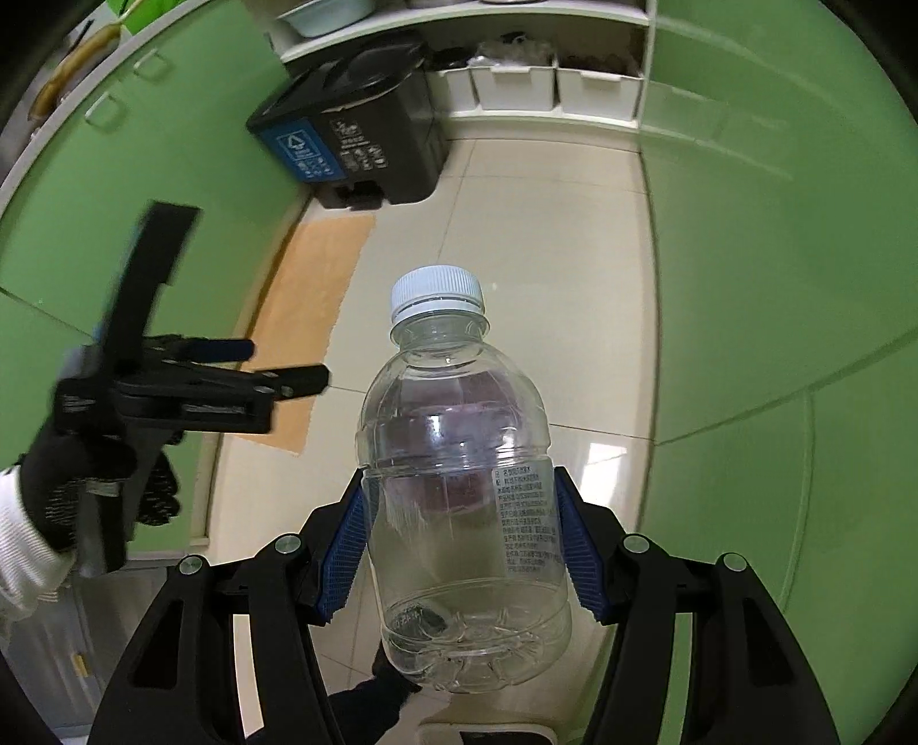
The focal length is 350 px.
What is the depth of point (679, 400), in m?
0.429
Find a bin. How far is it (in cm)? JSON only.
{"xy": [355, 128], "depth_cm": 55.1}
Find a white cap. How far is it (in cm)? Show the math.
Pixel: (428, 288)
Edges: (391, 298), (480, 287)
Apparent size = √((480 - 391)² + (298 - 287)²) = 90 px
Real size ≈ 3.0 cm
Depth = focal length × real size / apparent size = 350 × 3.0 / 90 = 11.7 cm
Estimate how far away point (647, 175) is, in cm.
63.9
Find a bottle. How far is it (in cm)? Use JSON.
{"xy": [463, 534], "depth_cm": 8.7}
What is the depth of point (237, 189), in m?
0.613
